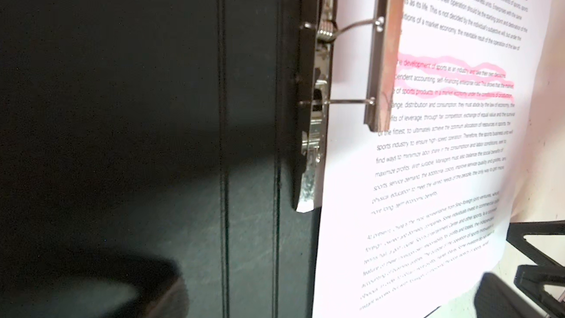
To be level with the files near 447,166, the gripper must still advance 10 cm.
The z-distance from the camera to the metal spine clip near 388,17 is 10 cm.
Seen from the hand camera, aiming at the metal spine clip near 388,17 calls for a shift up.
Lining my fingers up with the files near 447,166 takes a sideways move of 8 cm right.
